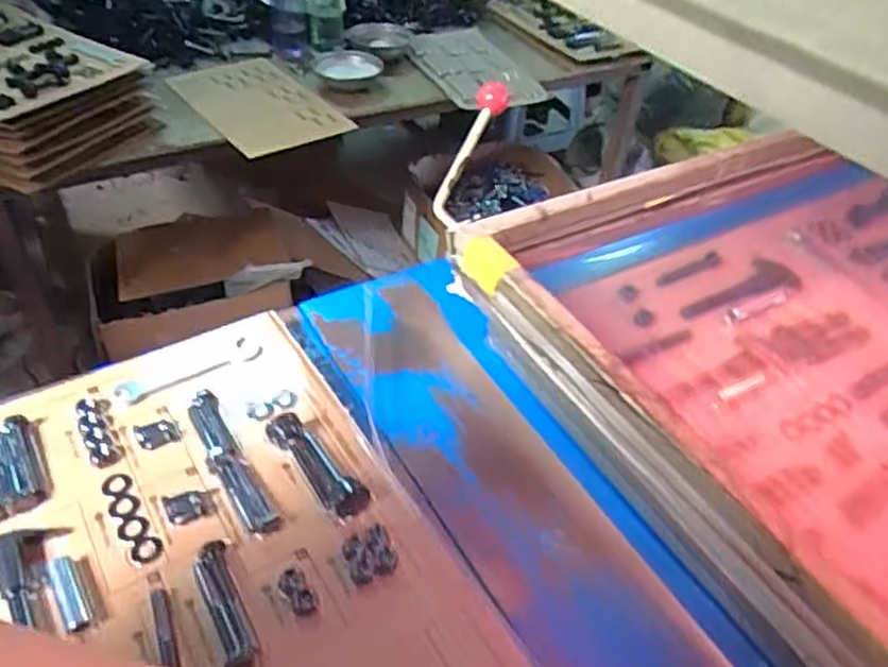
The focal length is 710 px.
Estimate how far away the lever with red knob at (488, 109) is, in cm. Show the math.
Opposite edges: (499, 82), (441, 223)
True size ≈ 13.8 cm
Size in the image = sqrt((499 - 441)^2 + (223 - 82)^2) = 152 px
Depth = focal length * true size / size in the image = 710 * 13.8 / 152 = 64.5 cm
